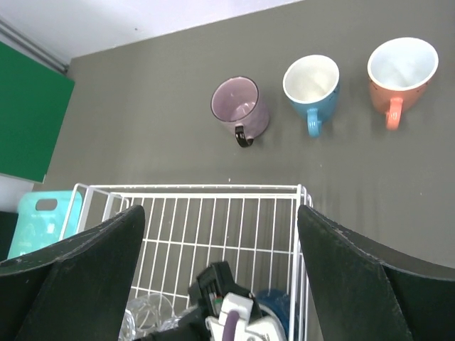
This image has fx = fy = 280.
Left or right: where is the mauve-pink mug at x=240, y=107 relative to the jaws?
Right
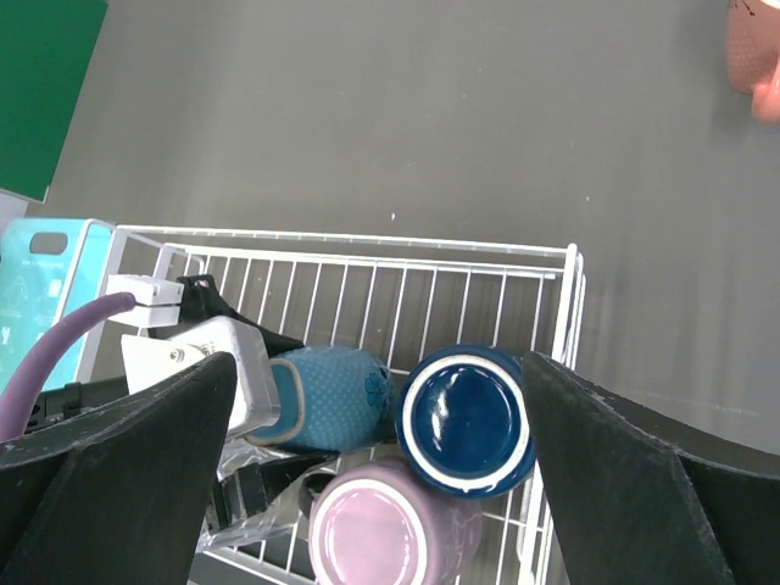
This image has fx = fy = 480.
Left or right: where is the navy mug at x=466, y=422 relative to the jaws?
Right
